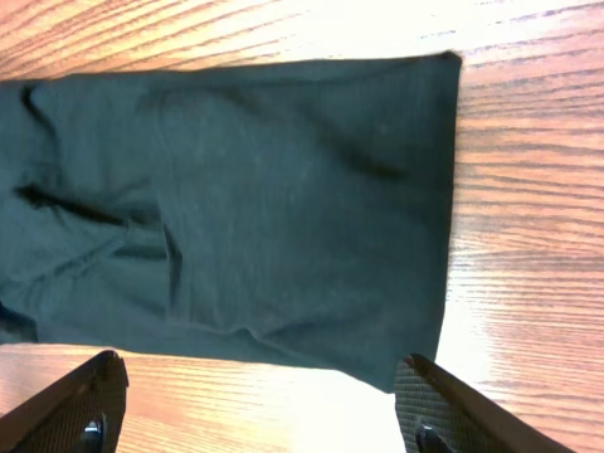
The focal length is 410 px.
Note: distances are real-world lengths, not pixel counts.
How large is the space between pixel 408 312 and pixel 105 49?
0.258 m

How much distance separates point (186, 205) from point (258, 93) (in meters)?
0.083

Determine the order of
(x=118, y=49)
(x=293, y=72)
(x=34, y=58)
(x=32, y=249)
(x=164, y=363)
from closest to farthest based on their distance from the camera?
(x=293, y=72), (x=118, y=49), (x=34, y=58), (x=32, y=249), (x=164, y=363)

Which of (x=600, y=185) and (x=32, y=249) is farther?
(x=32, y=249)

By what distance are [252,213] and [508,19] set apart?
160mm

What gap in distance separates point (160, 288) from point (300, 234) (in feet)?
0.443

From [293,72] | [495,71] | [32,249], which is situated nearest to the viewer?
[495,71]

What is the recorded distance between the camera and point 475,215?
9.26 inches

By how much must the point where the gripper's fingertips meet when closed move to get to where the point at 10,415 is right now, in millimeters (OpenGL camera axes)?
(-35, 5, 36)

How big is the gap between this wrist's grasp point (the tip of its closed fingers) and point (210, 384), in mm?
287

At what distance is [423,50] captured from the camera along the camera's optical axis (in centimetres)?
21.1

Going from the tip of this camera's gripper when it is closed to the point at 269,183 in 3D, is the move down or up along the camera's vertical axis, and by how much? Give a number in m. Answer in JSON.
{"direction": "up", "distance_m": 0.059}

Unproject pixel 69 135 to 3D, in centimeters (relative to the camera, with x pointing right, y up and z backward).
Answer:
(-16.5, 6.5, -27.4)

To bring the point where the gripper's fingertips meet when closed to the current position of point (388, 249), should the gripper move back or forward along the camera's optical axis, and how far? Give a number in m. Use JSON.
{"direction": "forward", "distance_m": 0.143}

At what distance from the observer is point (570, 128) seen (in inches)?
8.17

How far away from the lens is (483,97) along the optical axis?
8.36 inches

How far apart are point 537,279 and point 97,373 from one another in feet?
0.773

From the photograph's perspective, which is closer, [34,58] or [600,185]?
[600,185]

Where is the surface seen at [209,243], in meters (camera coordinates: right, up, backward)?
(-0.061, -0.011, -0.262)

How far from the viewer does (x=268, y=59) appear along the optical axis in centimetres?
23.3

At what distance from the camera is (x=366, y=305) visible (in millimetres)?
252

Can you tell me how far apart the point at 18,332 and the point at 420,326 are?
1.237 feet

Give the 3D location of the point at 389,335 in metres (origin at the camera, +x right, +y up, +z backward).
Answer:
(0.053, -0.067, -0.260)

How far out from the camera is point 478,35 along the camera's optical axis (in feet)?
0.665

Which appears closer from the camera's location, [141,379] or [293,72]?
[293,72]

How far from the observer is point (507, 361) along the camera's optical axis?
0.263 m

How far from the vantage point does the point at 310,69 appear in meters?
0.228
